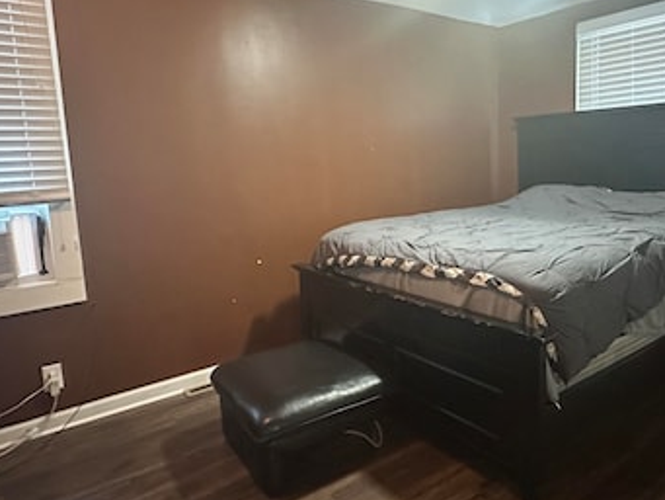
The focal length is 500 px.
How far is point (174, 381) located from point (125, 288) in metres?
0.61

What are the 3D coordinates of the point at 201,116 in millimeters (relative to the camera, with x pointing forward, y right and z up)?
(2796, -715, 756)

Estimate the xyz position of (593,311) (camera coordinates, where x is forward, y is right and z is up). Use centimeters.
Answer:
(175, 95, -22)

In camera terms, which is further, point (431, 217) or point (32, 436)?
point (431, 217)

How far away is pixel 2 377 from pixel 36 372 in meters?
0.13

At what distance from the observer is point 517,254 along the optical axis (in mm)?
1928

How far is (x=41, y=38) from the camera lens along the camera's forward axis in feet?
7.74

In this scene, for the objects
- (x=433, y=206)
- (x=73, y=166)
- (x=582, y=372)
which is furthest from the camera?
(x=433, y=206)

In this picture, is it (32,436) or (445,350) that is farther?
(32,436)

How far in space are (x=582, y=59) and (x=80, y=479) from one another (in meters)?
4.12

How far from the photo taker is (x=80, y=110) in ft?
8.10

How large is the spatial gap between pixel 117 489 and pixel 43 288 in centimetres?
100

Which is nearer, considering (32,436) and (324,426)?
(324,426)

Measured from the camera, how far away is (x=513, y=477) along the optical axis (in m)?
1.85

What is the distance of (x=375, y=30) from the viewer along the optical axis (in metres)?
3.46

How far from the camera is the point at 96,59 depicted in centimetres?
247

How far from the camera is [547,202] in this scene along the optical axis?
3450 millimetres

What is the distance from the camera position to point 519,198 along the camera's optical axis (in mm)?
3688

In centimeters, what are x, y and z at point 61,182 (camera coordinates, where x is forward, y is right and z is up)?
(246, -129, 33)

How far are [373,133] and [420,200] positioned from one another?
0.69 metres

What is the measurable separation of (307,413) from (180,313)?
4.04ft

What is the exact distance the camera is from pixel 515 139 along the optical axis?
421 cm

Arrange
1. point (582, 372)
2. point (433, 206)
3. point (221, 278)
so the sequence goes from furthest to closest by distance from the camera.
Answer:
point (433, 206) → point (221, 278) → point (582, 372)
